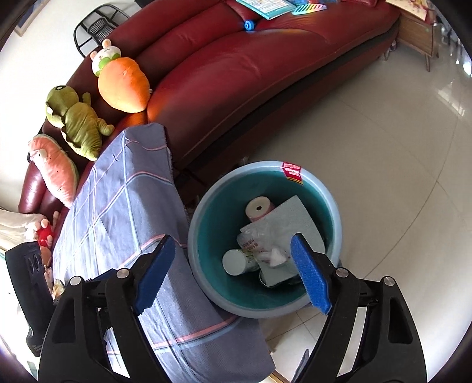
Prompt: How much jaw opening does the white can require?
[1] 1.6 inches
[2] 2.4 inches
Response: [2]

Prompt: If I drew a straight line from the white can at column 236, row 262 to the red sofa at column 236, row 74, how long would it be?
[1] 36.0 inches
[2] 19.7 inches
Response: [2]

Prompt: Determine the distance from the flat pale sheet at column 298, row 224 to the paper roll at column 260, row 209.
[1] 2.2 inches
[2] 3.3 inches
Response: [2]

